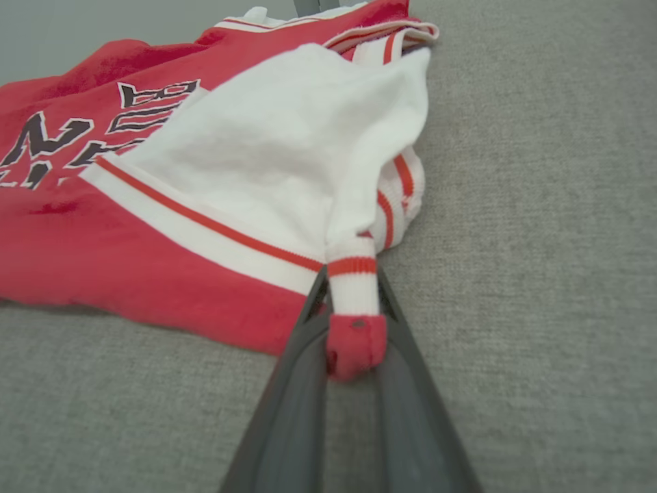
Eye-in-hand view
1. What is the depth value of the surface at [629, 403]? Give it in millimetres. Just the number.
70
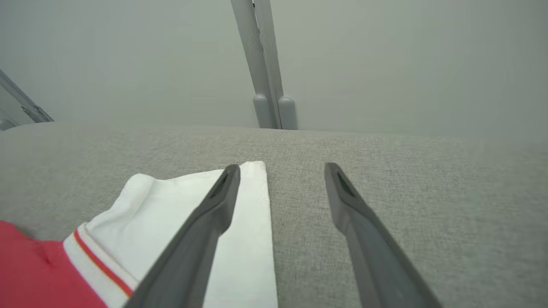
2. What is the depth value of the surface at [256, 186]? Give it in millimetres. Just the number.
190
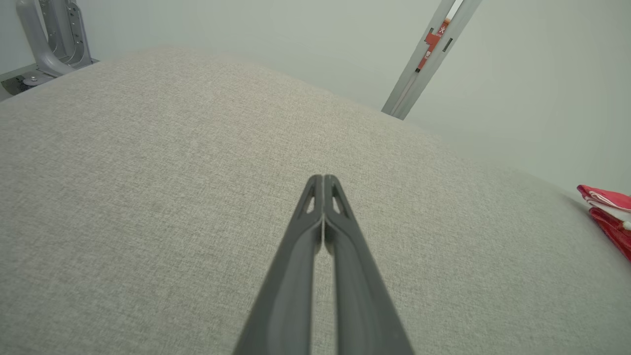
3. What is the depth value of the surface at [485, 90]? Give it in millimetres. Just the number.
670
